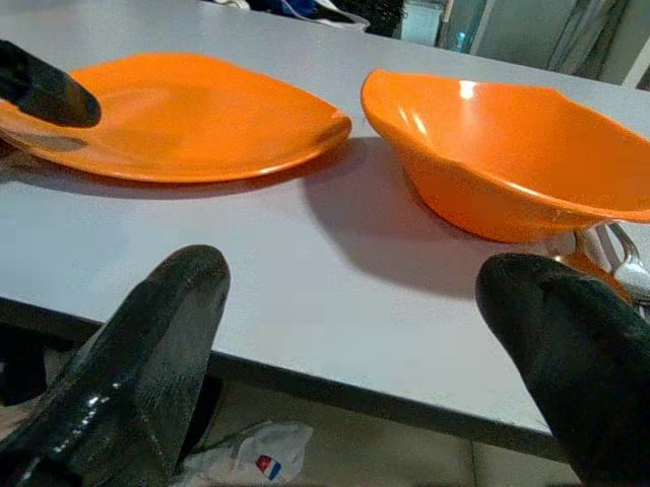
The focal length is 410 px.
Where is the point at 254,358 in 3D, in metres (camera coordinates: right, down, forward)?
(-0.027, 0.045, 0.152)

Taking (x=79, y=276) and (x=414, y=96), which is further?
(x=414, y=96)

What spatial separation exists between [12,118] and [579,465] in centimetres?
30.9

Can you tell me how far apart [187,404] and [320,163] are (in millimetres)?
214

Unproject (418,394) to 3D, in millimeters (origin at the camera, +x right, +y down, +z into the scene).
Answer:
(33, 57, 149)

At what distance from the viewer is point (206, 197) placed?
8.82 inches

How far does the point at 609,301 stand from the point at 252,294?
0.433 ft

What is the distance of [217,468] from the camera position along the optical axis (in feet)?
2.117

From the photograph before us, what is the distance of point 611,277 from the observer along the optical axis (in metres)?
0.201

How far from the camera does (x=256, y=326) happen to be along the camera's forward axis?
0.161m

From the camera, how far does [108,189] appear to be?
21.5 centimetres

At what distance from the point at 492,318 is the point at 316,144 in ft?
0.660

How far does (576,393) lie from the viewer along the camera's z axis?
0.071 m

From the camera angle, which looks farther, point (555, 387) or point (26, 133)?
point (26, 133)

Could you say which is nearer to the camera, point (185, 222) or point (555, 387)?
point (555, 387)

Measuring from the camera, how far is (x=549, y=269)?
81mm

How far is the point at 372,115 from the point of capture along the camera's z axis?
0.213 m

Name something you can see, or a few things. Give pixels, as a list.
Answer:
- bowl (509,152)
